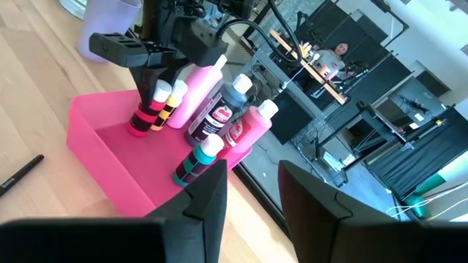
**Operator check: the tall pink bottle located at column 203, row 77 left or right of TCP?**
left

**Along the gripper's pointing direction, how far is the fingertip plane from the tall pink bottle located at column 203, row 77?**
30.5 centimetres

